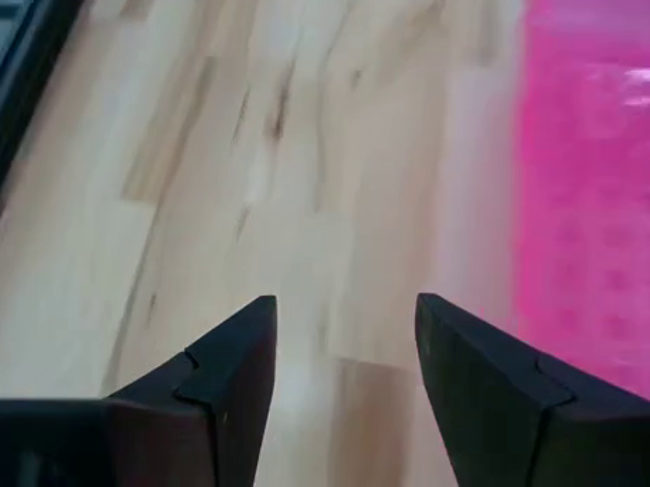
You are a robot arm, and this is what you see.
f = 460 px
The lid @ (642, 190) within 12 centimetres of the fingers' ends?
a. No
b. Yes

a

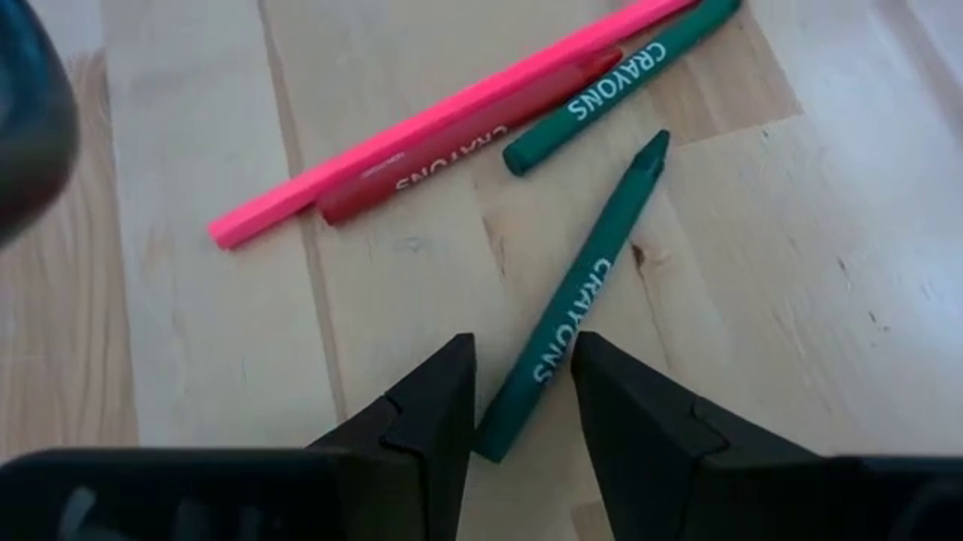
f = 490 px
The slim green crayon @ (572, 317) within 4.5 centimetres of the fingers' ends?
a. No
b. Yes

b

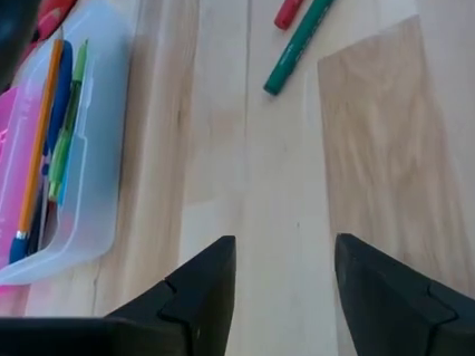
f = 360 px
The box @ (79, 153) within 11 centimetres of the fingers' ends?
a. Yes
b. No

b

